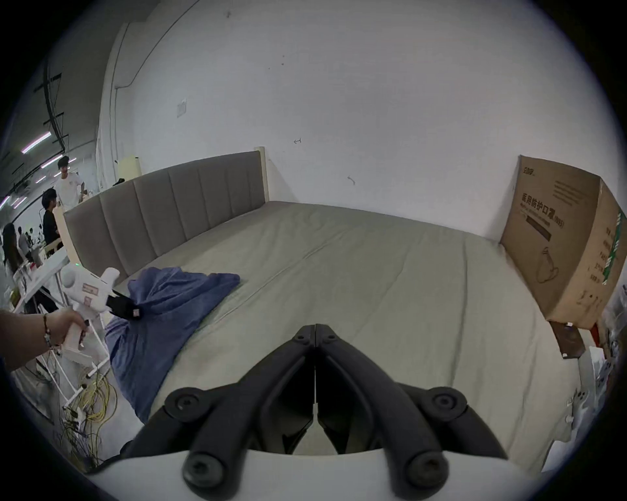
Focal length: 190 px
(1) Is it the case that the point at column 450, row 147 is closer to the camera than the point at column 236, row 191? (yes/no)
Solution: yes
(2) What's the depth to the point at column 414, row 182? Use a full sentence.
Solution: The photo places the point at column 414, row 182 at a depth of 32.2 inches.
(3) Which has the larger distance to the camera, the point at column 386, row 267 or the point at column 175, row 238? Use a full sentence.
Solution: Ranking the point at column 386, row 267 and the point at column 175, row 238 by depth, the farther comes out as the point at column 175, row 238.
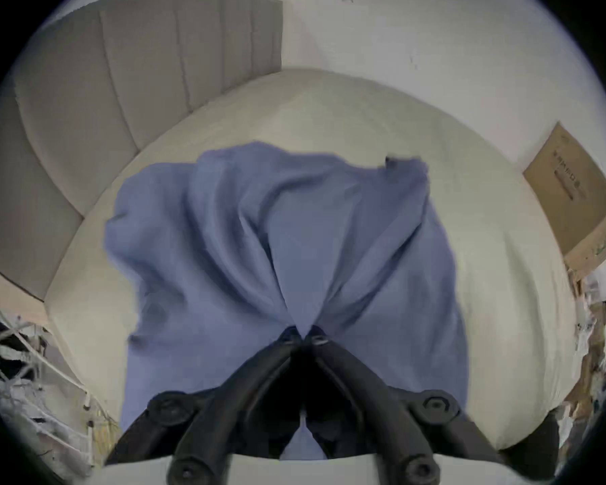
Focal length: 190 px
(4) Is it the case that the point at column 294, row 88 is closer to the camera than the point at column 200, row 257? (yes/no)
Solution: no
(5) What's the depth to the point at column 260, row 150? Use a full sentence.
Solution: The photo places the point at column 260, row 150 at a depth of 8.7 inches.
(6) Which has the larger distance to the camera, the point at column 179, row 154 or the point at column 425, row 381? Use a full sentence.
Solution: Ranking the point at column 179, row 154 and the point at column 425, row 381 by depth, the farther comes out as the point at column 179, row 154.
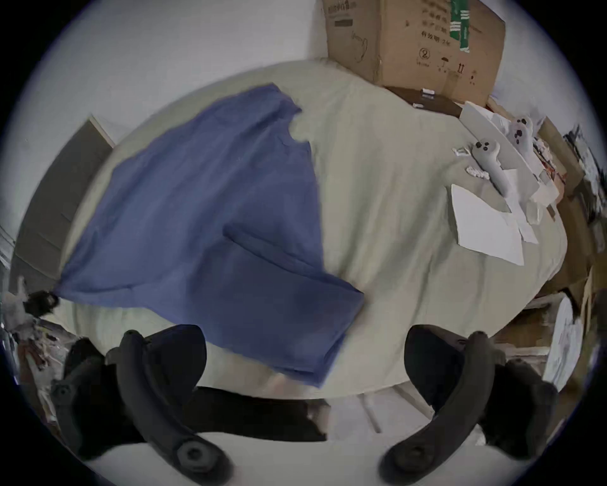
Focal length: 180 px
(7) Is it the case that the point at column 270, row 165 is closer to the camera than the sleeve at column 295, row 314? (yes/no)
Solution: no
(8) What's the depth to the point at column 175, row 210? Use a full sentence.
Solution: The photo places the point at column 175, row 210 at a depth of 7.8 inches.
(9) Which has the larger distance to the camera, the point at column 207, row 277 or the point at column 293, row 177? Use a full sentence.
Solution: Ranking the point at column 207, row 277 and the point at column 293, row 177 by depth, the farther comes out as the point at column 293, row 177.
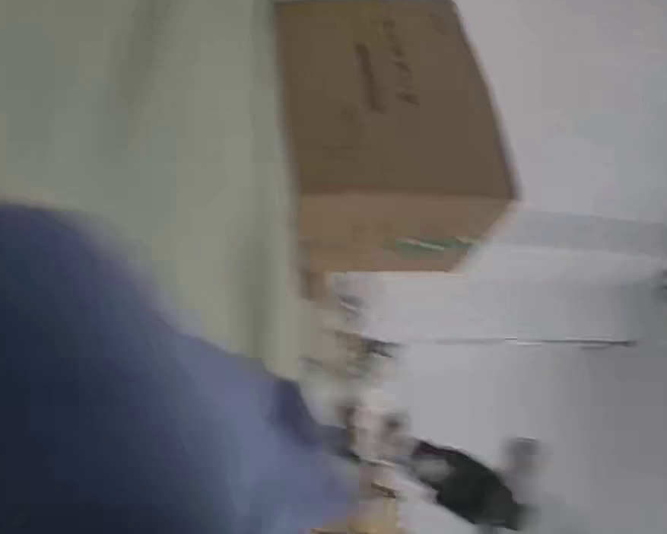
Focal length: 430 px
(10) Is it the case that the point at column 27, row 42 is closer to the camera than the point at column 346, row 211? (yes/no)
Solution: yes
(11) What's the depth to the point at column 122, row 198? Use a full sentence.
Solution: The photo places the point at column 122, row 198 at a depth of 5.0 inches.
(12) Which has the larger distance to the camera, the point at column 551, row 297 or the point at column 229, row 72? Use a full sentence.
Solution: Ranking the point at column 551, row 297 and the point at column 229, row 72 by depth, the farther comes out as the point at column 551, row 297.
